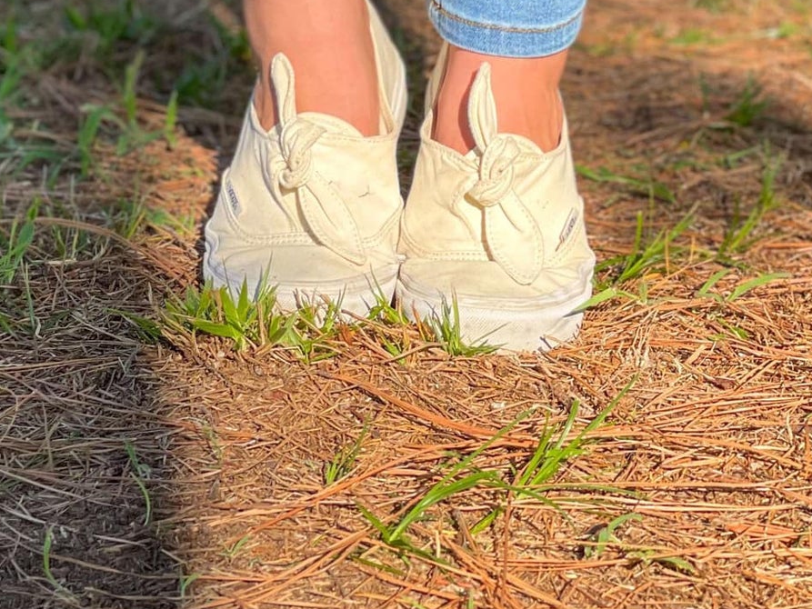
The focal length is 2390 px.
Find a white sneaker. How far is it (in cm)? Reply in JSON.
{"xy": [311, 198], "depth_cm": 120.0}
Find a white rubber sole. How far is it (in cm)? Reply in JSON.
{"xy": [502, 317], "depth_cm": 118.9}
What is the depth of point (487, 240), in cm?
118.9
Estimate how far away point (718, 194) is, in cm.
133.8
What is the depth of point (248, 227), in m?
1.216
